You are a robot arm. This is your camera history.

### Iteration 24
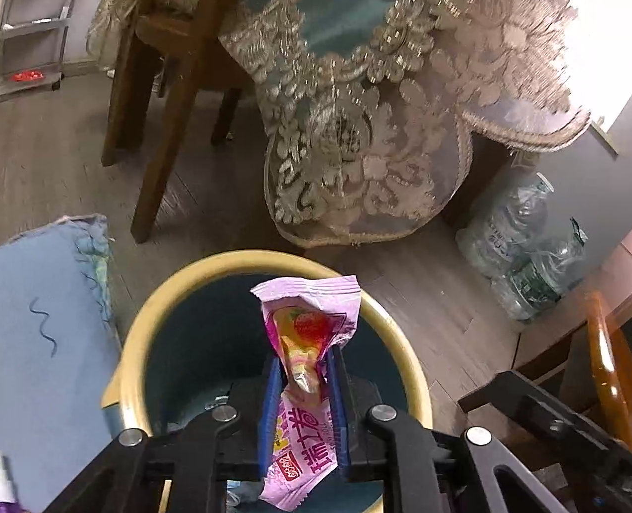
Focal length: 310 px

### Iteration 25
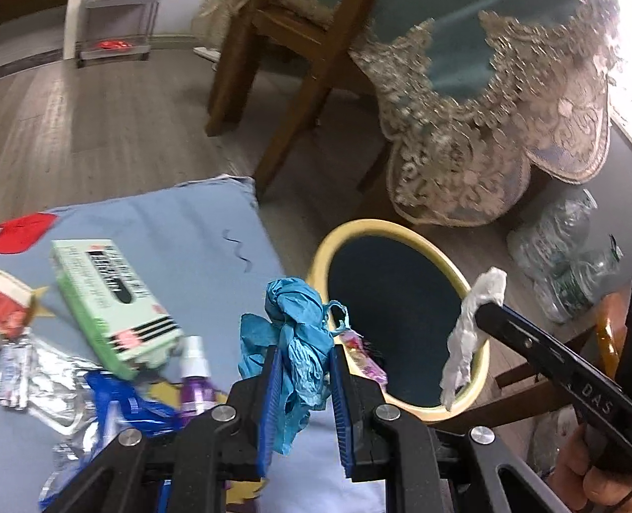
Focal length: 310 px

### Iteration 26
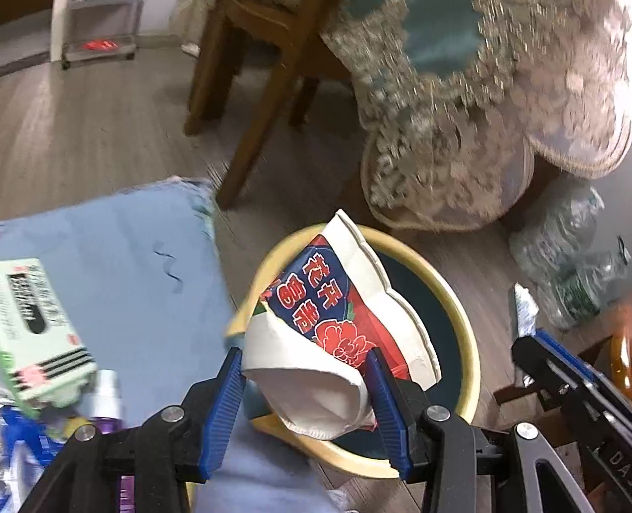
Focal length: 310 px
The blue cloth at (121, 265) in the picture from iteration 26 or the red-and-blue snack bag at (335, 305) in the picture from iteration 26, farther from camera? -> The more distant is the blue cloth.
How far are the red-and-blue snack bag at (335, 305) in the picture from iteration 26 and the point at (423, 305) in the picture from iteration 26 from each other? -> It comes to 27.8 centimetres.
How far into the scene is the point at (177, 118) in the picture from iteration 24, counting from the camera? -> I'd say 39.4 centimetres.
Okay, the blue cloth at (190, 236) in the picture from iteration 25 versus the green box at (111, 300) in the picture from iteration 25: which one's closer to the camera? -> It looks like the green box is nearer.
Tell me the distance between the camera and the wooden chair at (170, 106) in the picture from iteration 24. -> The camera is 38.8 centimetres from the wooden chair at (170, 106) in the picture from iteration 24.
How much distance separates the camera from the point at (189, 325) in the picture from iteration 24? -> Maybe 24.9 centimetres.
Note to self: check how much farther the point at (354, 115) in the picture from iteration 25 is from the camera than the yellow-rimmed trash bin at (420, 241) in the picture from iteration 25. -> Just about 90.1 centimetres.
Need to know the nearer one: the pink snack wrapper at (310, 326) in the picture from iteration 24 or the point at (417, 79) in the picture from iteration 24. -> The pink snack wrapper at (310, 326) in the picture from iteration 24 is the nearer one.
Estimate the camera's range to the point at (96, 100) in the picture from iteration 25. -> It's 74.0 centimetres away.
